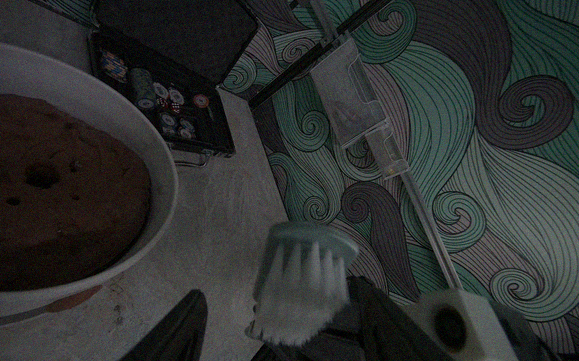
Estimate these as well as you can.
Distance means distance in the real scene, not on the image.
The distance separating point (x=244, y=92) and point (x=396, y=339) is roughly 887 mm.
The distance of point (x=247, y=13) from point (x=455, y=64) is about 589 mm.
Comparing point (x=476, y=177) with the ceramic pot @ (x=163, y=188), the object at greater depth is point (x=476, y=177).
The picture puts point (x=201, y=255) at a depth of 434 mm.
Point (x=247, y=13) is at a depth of 508 mm.
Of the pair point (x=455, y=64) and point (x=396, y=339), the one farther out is point (x=455, y=64).
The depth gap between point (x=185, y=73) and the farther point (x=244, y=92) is 301 mm.
